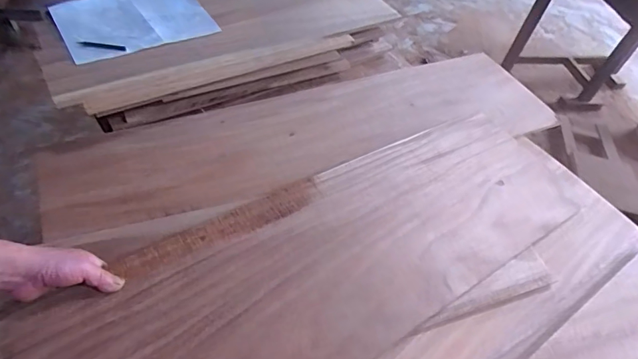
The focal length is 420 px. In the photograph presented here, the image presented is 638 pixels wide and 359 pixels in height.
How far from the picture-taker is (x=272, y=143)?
0.826 metres

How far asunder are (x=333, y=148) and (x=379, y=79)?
0.302 m

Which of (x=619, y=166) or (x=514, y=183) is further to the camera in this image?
(x=619, y=166)

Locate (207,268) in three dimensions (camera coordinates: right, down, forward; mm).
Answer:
(-158, 126, 587)

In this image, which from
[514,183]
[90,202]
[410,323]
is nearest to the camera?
[410,323]

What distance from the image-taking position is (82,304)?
0.535m

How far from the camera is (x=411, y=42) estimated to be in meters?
2.487

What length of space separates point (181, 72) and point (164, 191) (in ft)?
0.770

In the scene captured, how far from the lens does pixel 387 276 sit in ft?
2.052

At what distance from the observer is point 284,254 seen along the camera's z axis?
2.041 feet

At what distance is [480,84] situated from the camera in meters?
1.048

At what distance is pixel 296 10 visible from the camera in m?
0.992

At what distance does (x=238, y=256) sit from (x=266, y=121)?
0.341 meters

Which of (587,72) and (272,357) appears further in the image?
(587,72)

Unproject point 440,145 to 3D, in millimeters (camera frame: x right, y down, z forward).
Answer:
(246, -68, 842)

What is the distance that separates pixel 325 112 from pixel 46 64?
20.56 inches

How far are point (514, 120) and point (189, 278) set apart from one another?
0.808 metres

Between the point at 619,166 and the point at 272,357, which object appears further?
the point at 619,166

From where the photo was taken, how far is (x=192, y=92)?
0.825m

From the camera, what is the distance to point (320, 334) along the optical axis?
55.7 centimetres

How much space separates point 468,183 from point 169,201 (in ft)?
1.778

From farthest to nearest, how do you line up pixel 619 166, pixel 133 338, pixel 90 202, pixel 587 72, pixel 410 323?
pixel 587 72, pixel 619 166, pixel 90 202, pixel 410 323, pixel 133 338

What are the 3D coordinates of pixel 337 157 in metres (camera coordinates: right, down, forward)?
(0.037, -0.043, 0.809)
